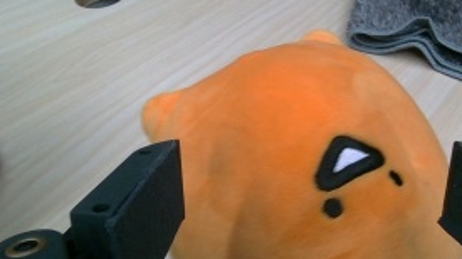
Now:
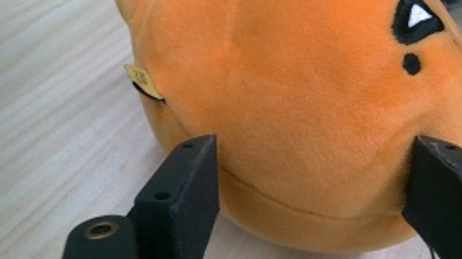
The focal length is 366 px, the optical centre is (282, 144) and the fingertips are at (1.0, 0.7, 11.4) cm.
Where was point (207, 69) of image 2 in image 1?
[189, 199]
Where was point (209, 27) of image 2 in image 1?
[194, 163]
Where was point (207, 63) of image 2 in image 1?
[190, 193]
